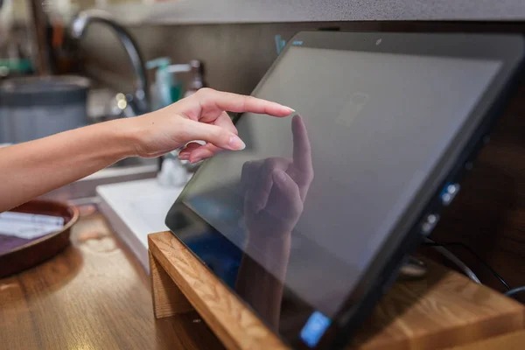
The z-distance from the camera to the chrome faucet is 1.42 m.
